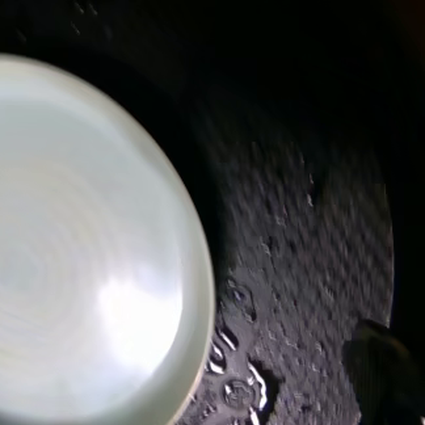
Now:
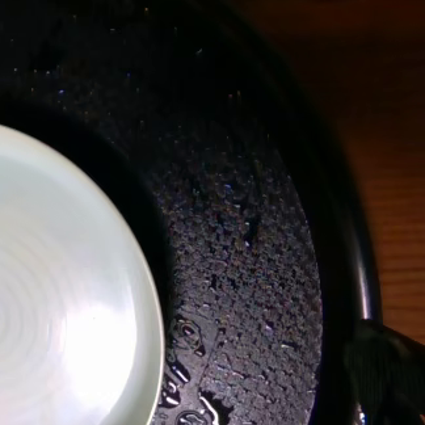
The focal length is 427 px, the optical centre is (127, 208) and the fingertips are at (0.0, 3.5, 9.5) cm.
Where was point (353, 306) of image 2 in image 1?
out of view
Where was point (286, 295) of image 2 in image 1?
[352, 261]
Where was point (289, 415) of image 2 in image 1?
[347, 390]
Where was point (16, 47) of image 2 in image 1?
out of view
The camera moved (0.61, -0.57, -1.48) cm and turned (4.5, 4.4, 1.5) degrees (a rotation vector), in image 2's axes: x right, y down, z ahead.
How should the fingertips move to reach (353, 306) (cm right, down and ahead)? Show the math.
Same point in image 1: out of view, so can't triangulate
Estimated depth ≈ 16.4 cm
Right of the camera = (x - centre x) · depth / focal length = (353 - 127) · 16.4 / 427 = 8.7 cm
Down from the camera = (y - centre y) · depth / focal length = (306 - 208) · 16.4 / 427 = 3.8 cm
From the fingertips = (right, down, depth) - fingertips = (8.7, 3.8, 16.4) - (0.0, 3.5, 9.5) = (8.7, 0.3, 6.9) cm
Is that point where the fingertips would close? no
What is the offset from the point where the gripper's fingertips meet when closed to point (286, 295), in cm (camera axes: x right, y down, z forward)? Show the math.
Same point in image 1: (352, 261)
Lens distortion: small
Without the rotation = (352, 261) rotated by (-4.5, -4.4, -1.5) degrees = (316, 288)
Disparity in x = 316 - 286 = 30 px
Pixels from centre = 316 - 127 = 189 px
Depth = (focal length · move right - pixels from centre · move ahead) / disparity = (427 · 0.61 - 189 · (-1.48)) / 30 = (260.47 - (-279.72)) / 30 = 540.19 / 30 = 18.0 cm
Right of the camera = (x - centre x) · depth / focal length = (286 - 127) · 18.0 / 427 = 6.7 cm
Down from the camera = (y - centre y) · depth / focal length = (295 - 208) · 18.0 / 427 = 3.7 cm
From the fingertips = (right, down, depth) - fingertips = (6.7, 3.7, 18.0) - (0.0, 3.5, 9.5) = (6.7, 0.2, 8.5) cm
Is that point where the fingertips would close? no
